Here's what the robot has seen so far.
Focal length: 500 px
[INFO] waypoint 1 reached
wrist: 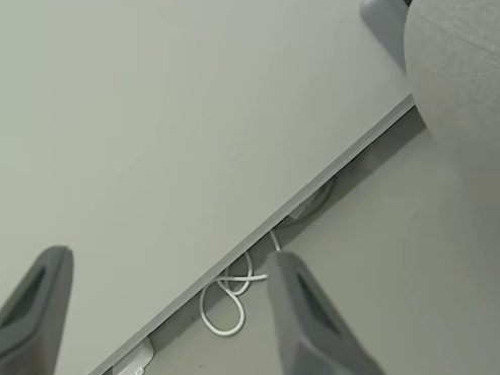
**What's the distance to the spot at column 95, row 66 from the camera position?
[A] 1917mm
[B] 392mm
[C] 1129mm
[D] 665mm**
D

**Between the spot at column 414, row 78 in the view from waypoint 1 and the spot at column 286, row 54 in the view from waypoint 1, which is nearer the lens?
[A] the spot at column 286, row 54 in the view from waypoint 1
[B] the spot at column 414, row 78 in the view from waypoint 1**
B

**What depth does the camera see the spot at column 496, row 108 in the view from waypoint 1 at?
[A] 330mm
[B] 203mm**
A

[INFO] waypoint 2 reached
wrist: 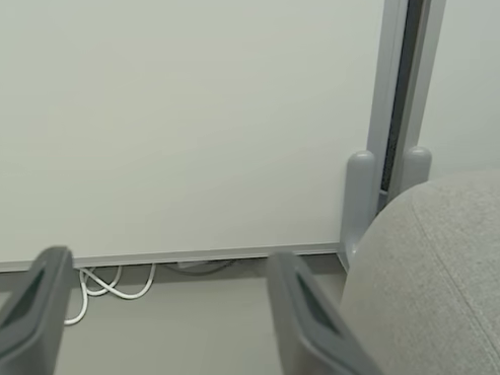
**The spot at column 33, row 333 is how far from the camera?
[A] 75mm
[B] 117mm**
A

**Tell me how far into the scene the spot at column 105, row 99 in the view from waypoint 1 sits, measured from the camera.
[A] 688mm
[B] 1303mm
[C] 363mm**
A

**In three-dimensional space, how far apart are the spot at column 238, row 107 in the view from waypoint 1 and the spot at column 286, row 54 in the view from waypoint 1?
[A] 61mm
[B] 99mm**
B

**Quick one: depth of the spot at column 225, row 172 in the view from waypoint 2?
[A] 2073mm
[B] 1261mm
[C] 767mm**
C

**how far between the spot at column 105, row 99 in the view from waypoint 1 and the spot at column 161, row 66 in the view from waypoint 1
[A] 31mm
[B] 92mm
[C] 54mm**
B

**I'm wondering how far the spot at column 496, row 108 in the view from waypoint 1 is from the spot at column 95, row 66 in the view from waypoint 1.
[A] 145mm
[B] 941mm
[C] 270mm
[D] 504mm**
D

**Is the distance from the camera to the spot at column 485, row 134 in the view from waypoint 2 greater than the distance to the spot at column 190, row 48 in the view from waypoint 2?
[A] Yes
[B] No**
A

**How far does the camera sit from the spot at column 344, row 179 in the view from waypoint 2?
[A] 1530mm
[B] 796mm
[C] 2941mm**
B

